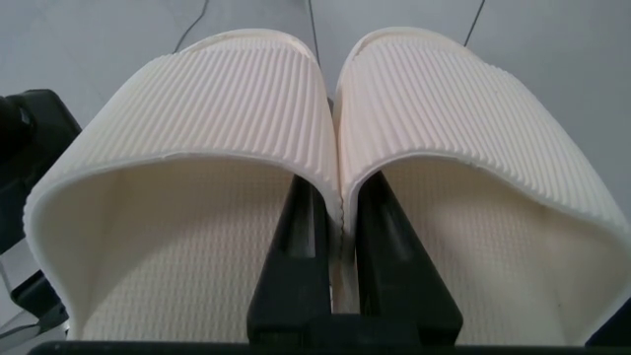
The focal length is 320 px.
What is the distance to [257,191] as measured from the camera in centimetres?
14.1

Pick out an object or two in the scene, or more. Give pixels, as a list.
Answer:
- white slippers [227,128]

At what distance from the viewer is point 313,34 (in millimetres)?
611

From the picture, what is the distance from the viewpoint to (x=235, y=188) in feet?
0.464
